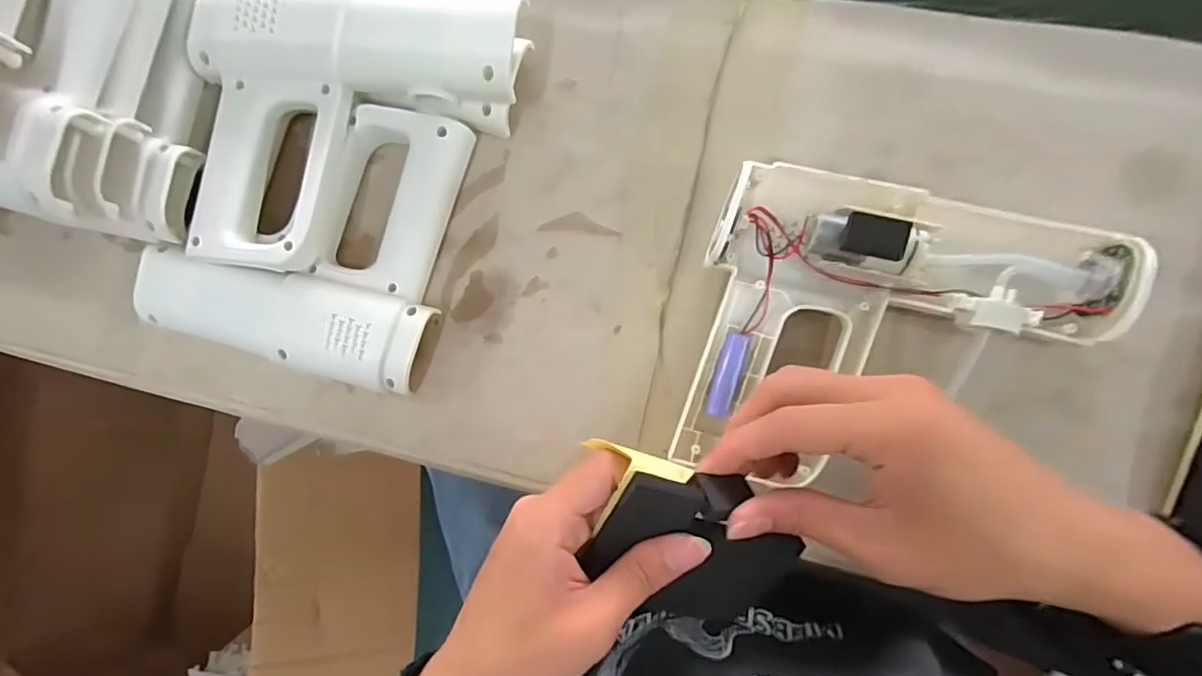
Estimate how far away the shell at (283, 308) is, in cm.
39.9
